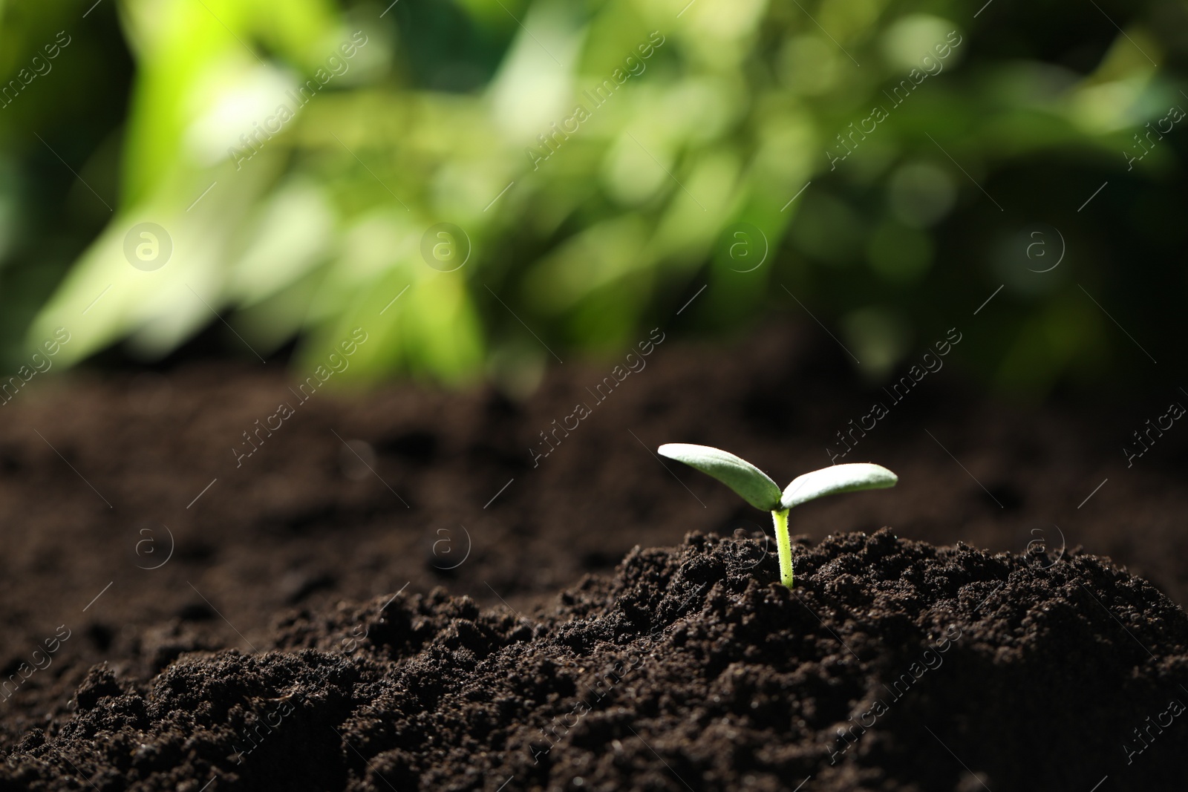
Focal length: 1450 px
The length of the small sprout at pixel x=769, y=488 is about 4.9 centimetres.
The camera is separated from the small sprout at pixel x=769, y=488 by 30.6 centimetres.
